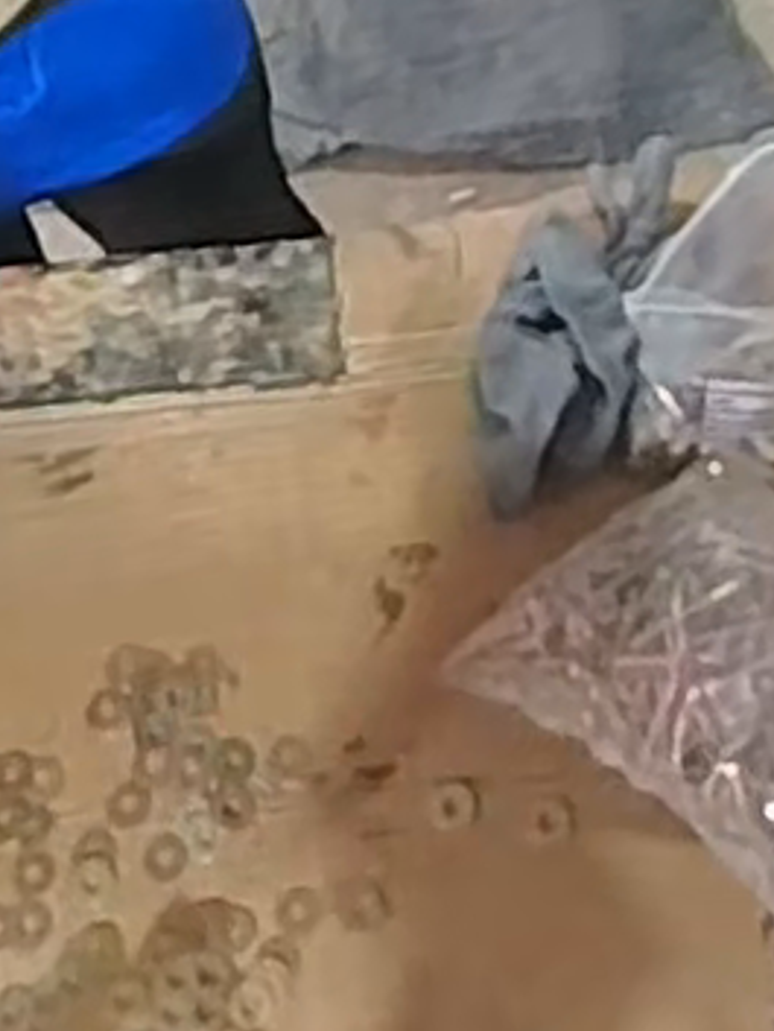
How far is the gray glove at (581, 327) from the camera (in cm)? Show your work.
Endpoints: (598, 168), (528, 510)
Real size ≈ 15.7 cm
Apparent size = √((598 - 528)² + (510 - 168)²) = 349 px
Focal length ≈ 1960 px
Depth = focal length · real size / apparent size = 1960 · 15.7 / 349 = 88.2 cm
